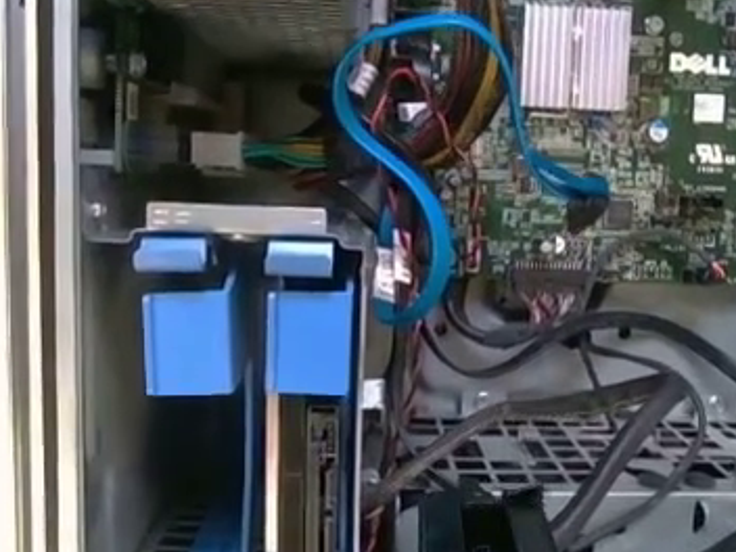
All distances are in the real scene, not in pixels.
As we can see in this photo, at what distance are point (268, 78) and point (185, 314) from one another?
0.479 ft

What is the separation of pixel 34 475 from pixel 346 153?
0.203 m

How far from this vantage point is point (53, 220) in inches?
7.53

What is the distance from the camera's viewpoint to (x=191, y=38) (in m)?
0.244

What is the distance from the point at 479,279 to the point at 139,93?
17.2 cm

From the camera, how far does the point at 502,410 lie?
0.347m

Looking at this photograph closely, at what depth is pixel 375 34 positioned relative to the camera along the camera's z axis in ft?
0.752

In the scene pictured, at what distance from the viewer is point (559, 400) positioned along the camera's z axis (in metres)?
0.356

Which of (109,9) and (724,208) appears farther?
(724,208)

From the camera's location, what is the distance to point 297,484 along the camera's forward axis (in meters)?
0.217

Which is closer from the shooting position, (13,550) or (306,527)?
(306,527)

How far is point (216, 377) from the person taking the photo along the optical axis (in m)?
0.208

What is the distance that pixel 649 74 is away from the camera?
33.3 centimetres

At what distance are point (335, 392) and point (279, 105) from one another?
0.507 ft

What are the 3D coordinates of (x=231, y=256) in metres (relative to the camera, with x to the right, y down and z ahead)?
(-0.035, -0.005, 0.215)

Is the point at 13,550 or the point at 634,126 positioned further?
the point at 13,550

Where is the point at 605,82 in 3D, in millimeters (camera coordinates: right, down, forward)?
(95, -77, 326)
